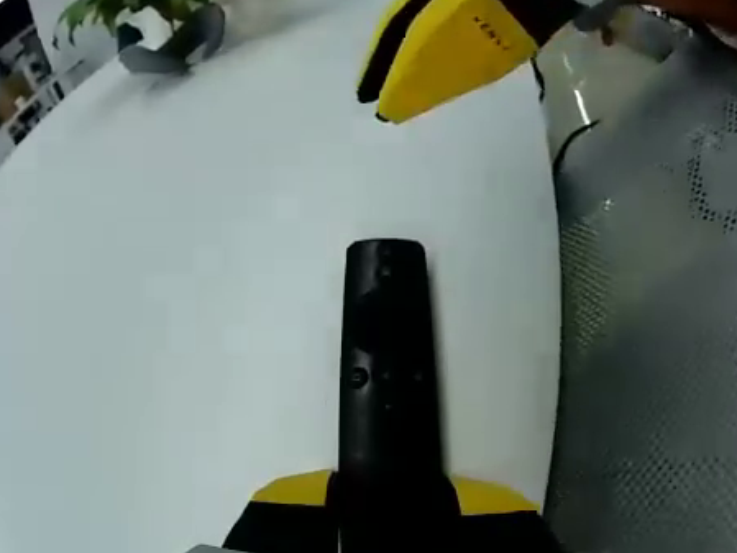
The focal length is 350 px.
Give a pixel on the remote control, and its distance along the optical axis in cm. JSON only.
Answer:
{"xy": [386, 373], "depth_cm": 11.5}

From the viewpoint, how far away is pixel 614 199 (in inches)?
5.93

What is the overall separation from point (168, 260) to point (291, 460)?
14.2cm

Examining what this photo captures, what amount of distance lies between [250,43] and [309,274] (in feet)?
1.501

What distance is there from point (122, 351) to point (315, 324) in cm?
11.9

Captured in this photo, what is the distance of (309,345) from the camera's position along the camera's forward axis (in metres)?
0.154

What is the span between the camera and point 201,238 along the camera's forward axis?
0.646ft

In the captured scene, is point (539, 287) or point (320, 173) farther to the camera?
point (320, 173)

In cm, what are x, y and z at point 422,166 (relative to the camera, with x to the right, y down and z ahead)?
(3.4, -7.1, 21.4)

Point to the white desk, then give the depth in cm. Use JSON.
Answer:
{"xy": [150, 324], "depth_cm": 16.7}

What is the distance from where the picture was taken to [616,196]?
0.150 metres

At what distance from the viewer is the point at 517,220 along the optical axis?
7.19 inches

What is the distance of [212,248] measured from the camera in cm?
19.1

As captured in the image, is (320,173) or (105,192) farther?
(105,192)

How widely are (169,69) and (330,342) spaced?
0.442 metres

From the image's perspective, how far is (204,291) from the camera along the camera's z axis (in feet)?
0.574

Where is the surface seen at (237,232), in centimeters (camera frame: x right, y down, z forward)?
(-7.9, -2.7, 19.6)

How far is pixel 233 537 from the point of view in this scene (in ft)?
0.198

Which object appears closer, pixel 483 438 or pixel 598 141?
pixel 483 438
